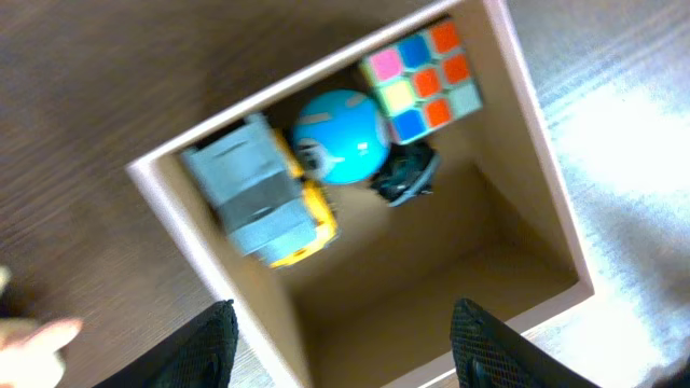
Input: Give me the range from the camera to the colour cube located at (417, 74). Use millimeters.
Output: Around 205 mm.
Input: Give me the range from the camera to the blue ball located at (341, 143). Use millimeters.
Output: Around 201 mm.
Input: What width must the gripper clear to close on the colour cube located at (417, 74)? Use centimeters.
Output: Around 5.8 cm.
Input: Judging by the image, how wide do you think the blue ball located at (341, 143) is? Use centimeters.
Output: Around 5.6 cm.
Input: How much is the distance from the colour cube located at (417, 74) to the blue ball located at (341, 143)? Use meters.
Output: Around 0.061 m.
